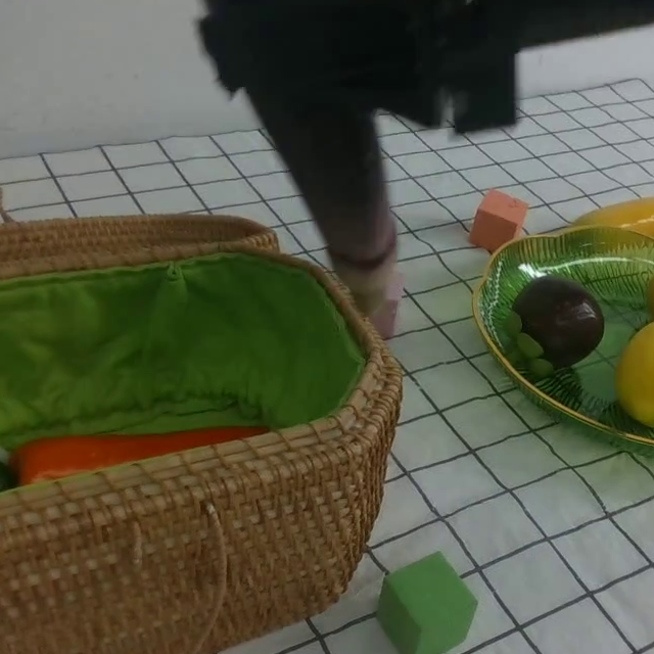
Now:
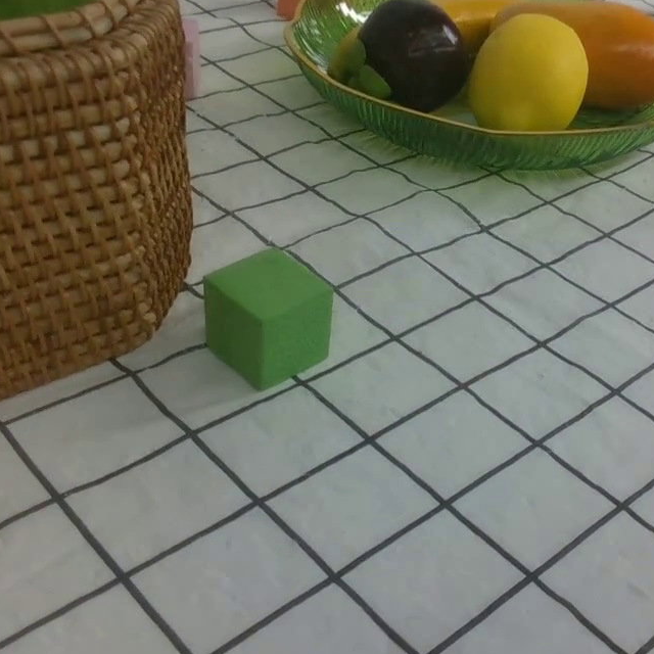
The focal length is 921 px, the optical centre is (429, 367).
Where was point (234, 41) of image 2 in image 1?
[430, 270]
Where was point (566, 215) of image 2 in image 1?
out of view
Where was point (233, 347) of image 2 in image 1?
[395, 629]
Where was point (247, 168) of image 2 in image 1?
[426, 422]
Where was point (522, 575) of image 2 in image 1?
out of view
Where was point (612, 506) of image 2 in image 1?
out of view
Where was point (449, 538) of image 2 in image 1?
out of view
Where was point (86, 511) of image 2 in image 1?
out of view
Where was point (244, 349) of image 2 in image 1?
[404, 636]
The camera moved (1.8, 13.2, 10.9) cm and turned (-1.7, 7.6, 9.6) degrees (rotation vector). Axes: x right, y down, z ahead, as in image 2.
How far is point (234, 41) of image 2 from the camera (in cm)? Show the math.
Same point in image 1: (430, 270)
Lens distortion: small
Corrected for the turn = (430, 270) rotated by (1.7, -7.6, -9.6) degrees = (289, 253)
Parallax in y = 253 − 41 = 212 px
Pixels from centre = 253 − 367 = -114 px
Depth = (focal length × move down − pixels from centre × move ahead) ÷ parallax = (921 × 13.2 − (-114) × 10.9) ÷ 212 = (12157.2 − (-1242.6)) ÷ 212 = 13399.8 ÷ 212 = 63.2 cm
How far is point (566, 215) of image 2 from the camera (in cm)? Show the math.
Same point in image 1: out of view, so can't triangulate
Estimated depth ≈ 49.4 cm
